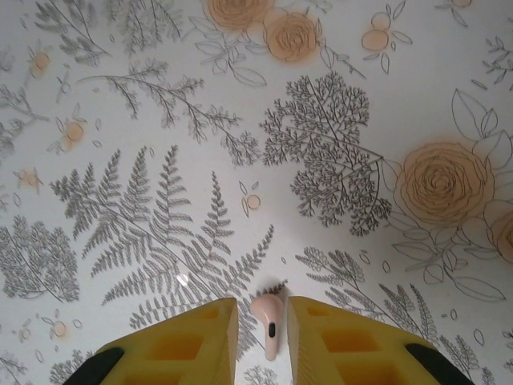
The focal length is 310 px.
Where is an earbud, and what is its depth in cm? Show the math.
Pixel: (268, 314)
Edges: (263, 293), (279, 346)
Apparent size = sqrt((279 - 263)^2 + (346 - 293)^2) = 55 px
Real size ≈ 2.9 cm
Distance from the camera = focal length * real size / apparent size = 310 * 2.9 / 55 = 16.3 cm
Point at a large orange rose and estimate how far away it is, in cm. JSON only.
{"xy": [445, 188], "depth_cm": 14.4}
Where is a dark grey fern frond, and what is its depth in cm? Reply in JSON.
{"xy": [160, 216], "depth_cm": 17.8}
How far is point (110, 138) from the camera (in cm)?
19.0
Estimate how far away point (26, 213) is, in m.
0.202
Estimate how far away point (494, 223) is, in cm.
13.8
